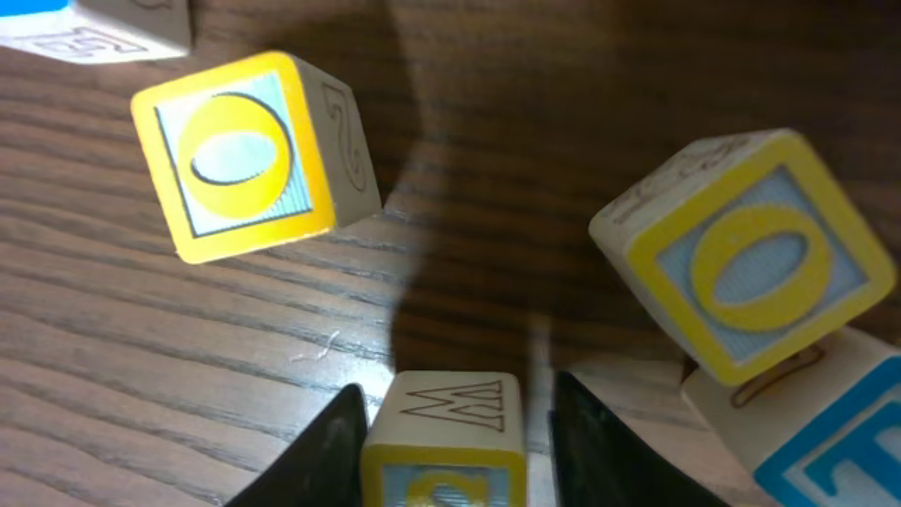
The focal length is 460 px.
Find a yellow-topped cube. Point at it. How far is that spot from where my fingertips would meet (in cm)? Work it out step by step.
Where the fingertips would meet: pixel (444, 419), depth ~ 9.5 cm
Yellow-topped cube: pixel (446, 458), depth ~ 7.6 cm
Ahead = object depth - fingertip depth = 7.6 - 9.5 = -1.9 cm
Right of the fingertips ~ 0.0 cm
Down from the fingertips ~ 0.0 cm
Distance = sqrt(ahead**2 + right**2 + down**2) = sqrt((-1.9)**2 + 0.0**2 + 0.0**2) = 1.9 cm
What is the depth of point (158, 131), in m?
0.075
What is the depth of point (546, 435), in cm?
10.9
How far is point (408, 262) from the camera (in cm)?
10.5
